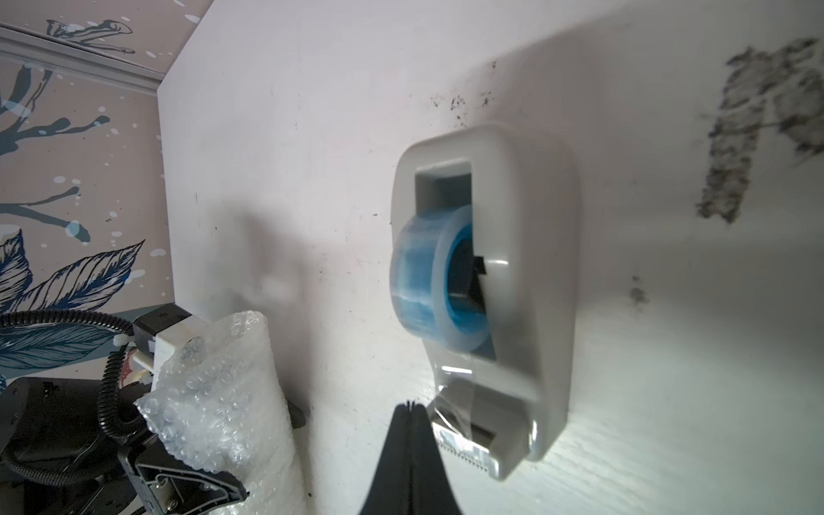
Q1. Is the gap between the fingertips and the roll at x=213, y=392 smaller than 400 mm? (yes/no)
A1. Yes

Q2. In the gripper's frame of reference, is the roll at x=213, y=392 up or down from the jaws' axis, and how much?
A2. 69 mm down

